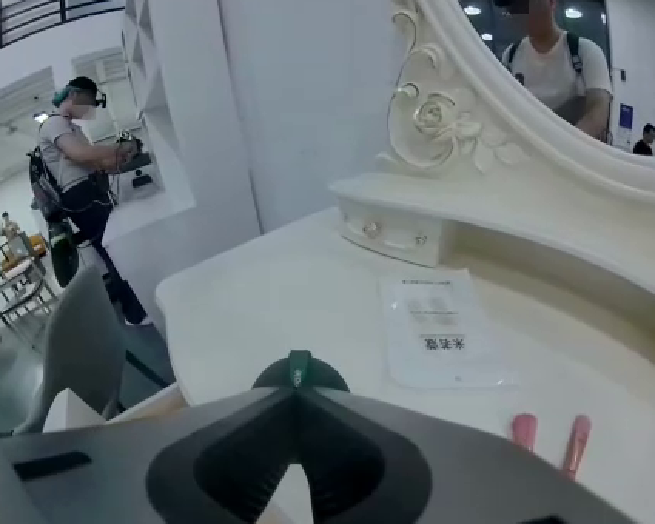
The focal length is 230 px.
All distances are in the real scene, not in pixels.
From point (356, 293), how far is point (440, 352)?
0.114 metres

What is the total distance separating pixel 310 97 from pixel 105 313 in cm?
72.8

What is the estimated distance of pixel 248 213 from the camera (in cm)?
94.5

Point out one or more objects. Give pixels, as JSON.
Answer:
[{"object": "clear flat packet", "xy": [440, 325]}]

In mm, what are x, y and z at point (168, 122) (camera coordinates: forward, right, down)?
(1061, -898, -832)

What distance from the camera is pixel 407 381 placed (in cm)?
17.4

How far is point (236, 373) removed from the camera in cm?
18.5

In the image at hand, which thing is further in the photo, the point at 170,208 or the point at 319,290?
the point at 170,208

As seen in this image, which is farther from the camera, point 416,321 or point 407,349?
point 416,321

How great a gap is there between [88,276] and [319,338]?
509 millimetres

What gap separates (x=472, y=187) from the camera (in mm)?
309

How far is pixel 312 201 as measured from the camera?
68.9 centimetres

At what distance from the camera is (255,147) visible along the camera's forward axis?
30.83 inches

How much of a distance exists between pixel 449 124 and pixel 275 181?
61.2 centimetres

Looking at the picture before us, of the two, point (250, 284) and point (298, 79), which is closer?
point (250, 284)

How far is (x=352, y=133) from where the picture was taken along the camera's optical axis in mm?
486

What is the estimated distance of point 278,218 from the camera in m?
0.874

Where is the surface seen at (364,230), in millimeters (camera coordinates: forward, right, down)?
(333, 53, -45)
